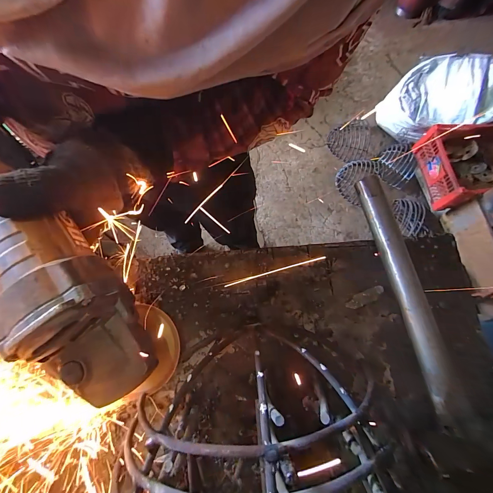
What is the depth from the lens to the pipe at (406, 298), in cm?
23.6
